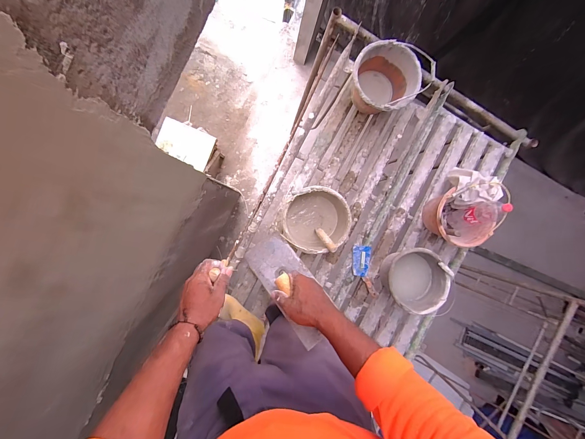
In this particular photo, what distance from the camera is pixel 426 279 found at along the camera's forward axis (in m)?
1.19

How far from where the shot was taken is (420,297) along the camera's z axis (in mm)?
1185

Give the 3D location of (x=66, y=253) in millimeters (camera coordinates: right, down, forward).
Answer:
(-414, 61, 472)

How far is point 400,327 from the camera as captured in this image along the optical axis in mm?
1279

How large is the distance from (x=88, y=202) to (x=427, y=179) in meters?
1.35

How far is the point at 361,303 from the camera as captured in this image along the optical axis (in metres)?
1.27

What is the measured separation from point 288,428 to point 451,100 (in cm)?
156.0

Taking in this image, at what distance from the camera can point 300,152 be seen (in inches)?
47.78

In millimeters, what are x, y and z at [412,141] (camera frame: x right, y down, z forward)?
(604, -394, 1295)

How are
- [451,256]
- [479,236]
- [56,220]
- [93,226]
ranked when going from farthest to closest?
1. [451,256]
2. [479,236]
3. [93,226]
4. [56,220]

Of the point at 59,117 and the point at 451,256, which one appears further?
the point at 451,256

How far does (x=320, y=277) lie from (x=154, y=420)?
979mm

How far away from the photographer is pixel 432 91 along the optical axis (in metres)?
1.33

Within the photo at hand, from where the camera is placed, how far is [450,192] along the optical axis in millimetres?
1114

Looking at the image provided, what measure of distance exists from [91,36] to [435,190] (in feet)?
4.56

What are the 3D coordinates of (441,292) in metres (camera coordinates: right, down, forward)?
(0.658, 0.320, 1.136)

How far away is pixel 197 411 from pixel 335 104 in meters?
1.24

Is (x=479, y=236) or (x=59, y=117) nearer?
(x=59, y=117)

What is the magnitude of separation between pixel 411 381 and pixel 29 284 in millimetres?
610

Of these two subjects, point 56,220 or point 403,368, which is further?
point 56,220

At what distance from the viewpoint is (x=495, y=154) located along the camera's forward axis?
135.4 centimetres

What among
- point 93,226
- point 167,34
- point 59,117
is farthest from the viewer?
point 93,226

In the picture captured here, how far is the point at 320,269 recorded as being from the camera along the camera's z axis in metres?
1.24
